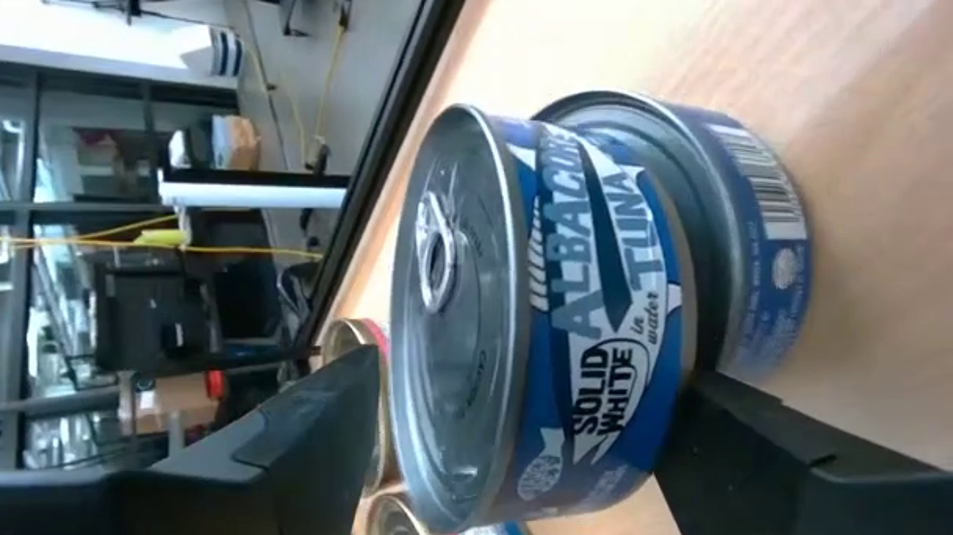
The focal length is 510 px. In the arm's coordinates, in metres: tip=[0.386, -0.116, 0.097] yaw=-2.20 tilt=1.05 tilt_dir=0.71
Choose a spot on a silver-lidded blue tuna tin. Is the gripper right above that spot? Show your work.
Silver-lidded blue tuna tin: at (579, 340)
Going straight down, the gripper lands at: (510, 364)
Error right in the picture ≈ 0.027 m
Error up in the picture ≈ 0.014 m
Picture right, in the arm's axes = (cos(yaw), sin(yaw)) = (cos(-2.20), sin(-2.20)) = (-0.589, -0.808)
Picture up, in the arm's axes = (-sin(yaw), cos(yaw)) = (0.808, -0.589)
Move = error right × picture right + error up × picture up = 0.027 × (-0.589, -0.808) + 0.014 × (0.808, -0.589) = (-0.005, -0.030) m
Target = tip + move = (0.386, -0.116) + (-0.005, -0.030) = (0.381, -0.146) m
Length of the move = √((-0.005)² + (-0.030)²) = 0.030 m
Lined up (within 0.02 m)? 0.030 ≥ 0.02, so no
